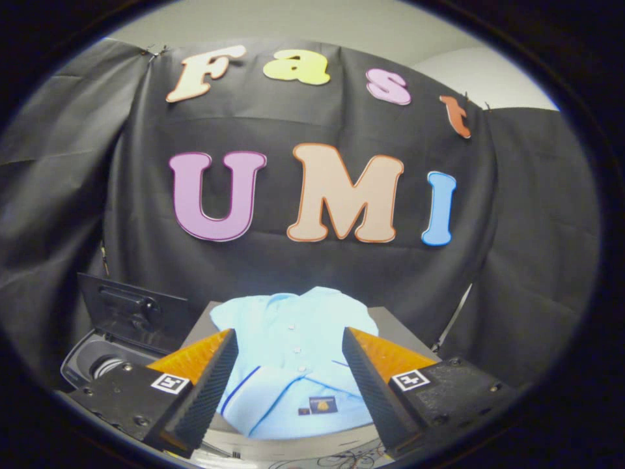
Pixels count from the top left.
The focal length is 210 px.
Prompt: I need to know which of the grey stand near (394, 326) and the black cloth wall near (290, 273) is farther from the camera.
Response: Looks like the black cloth wall.

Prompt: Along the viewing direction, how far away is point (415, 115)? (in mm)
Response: That's 595 mm.

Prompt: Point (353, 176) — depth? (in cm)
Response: It's 58.4 cm away.

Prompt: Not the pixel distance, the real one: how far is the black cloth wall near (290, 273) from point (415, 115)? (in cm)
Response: That's roughly 78.0 cm.

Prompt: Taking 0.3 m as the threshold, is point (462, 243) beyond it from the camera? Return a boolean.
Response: true

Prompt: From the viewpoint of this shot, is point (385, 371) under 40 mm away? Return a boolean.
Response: false

